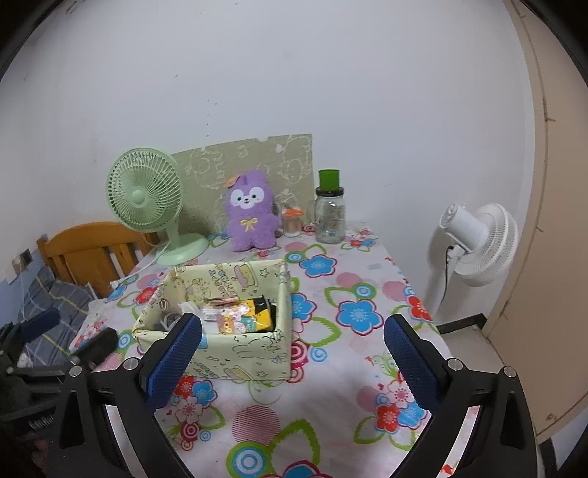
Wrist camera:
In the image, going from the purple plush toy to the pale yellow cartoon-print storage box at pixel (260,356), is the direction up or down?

Down.

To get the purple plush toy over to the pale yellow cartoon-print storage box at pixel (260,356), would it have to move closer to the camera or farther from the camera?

Closer.

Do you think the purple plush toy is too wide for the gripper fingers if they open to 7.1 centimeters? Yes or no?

Yes.

